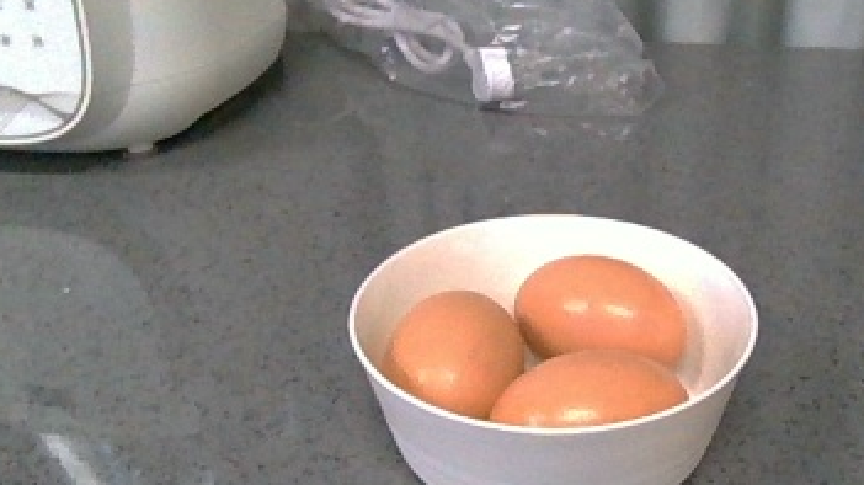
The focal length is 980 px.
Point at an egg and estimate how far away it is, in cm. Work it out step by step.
Position in the image: (584, 387)
Endpoints: (505, 388), (683, 388)
Span in the image = 683 - 505 = 178 px
Actual span ~ 4.8 cm
Distance = focal length * actual span / span in the image = 980 * 4.8 / 178 = 26.4 cm
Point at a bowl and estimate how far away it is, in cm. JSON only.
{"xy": [508, 473], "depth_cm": 24.9}
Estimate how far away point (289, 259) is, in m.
0.407
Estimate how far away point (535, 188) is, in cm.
47.4
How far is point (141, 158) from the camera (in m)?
0.495
